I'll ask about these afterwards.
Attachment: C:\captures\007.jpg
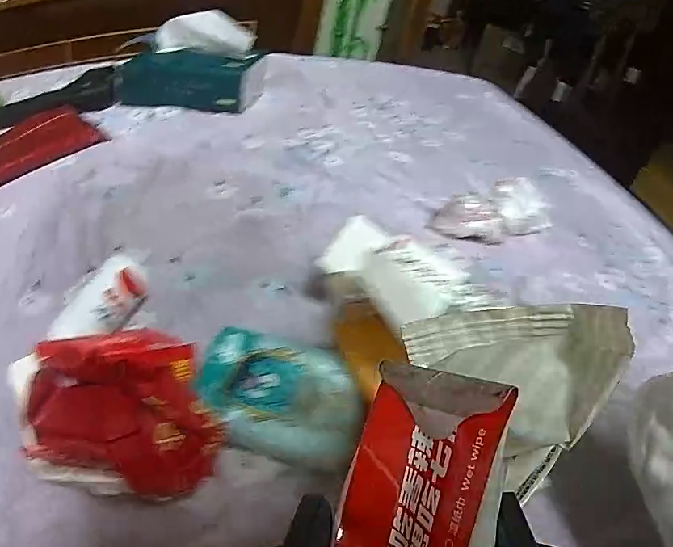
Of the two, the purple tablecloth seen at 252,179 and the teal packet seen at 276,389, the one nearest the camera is the teal packet.
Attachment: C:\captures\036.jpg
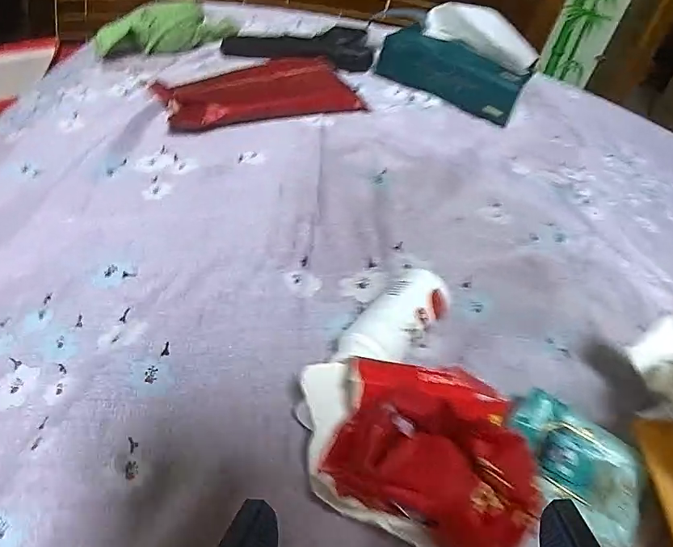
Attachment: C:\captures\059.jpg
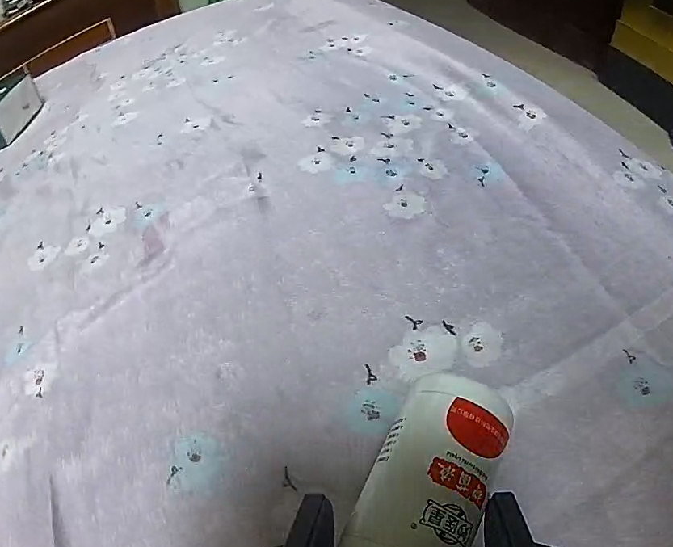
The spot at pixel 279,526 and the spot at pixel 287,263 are 12.2cm apart.
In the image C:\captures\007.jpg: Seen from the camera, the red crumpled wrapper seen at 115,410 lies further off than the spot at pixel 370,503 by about 7.2cm.
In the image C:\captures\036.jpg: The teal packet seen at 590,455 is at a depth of 19.8cm.
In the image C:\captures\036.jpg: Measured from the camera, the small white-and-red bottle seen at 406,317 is 22.9cm away.
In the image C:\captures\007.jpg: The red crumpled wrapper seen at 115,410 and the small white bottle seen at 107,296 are 8.4cm apart.
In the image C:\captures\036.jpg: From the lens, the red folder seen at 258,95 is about 38.8cm away.
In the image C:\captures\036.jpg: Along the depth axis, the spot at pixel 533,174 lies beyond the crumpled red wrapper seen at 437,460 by 25.0cm.
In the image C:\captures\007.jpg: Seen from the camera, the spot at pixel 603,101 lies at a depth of 294.7cm.
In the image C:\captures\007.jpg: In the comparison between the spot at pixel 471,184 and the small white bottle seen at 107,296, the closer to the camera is the small white bottle seen at 107,296.
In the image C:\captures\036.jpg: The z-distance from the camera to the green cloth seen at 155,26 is 44.0cm.
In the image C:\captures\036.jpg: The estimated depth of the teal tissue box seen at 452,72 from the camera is 45.4cm.
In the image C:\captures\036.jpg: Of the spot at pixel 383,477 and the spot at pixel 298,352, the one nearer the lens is the spot at pixel 383,477.
